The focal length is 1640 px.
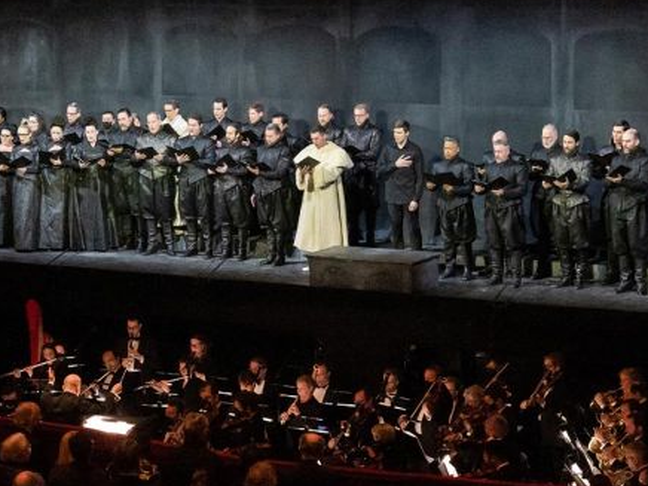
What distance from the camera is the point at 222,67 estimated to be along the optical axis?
1889 cm

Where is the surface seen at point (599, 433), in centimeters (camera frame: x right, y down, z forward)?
(187, 130, 1108)

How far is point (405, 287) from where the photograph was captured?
1444 centimetres

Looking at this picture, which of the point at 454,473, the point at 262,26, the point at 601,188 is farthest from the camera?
the point at 262,26

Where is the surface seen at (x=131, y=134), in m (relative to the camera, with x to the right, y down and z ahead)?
(-1.98, -1.12, 17.16)

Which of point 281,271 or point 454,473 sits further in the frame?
point 281,271

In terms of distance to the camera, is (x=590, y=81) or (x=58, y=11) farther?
(x=58, y=11)

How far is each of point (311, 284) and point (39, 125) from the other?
172 inches

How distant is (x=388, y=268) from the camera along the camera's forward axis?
1448 cm

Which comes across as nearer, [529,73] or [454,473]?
[454,473]

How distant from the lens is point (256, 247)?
17.2 m

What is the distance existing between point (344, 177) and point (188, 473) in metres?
7.55

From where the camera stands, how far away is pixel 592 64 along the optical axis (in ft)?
54.2

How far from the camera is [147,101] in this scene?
19.5 metres

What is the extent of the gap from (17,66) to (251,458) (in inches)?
491

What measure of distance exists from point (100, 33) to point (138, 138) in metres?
3.06

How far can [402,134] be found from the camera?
15.7 metres

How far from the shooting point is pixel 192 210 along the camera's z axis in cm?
1677

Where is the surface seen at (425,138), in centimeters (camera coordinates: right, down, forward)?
(109, -112, 1757)

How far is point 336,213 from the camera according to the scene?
52.6 ft

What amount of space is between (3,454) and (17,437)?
0.36 feet

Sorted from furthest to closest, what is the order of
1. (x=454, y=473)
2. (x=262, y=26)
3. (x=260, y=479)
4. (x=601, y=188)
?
(x=262, y=26)
(x=601, y=188)
(x=454, y=473)
(x=260, y=479)

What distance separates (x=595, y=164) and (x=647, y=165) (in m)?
0.46
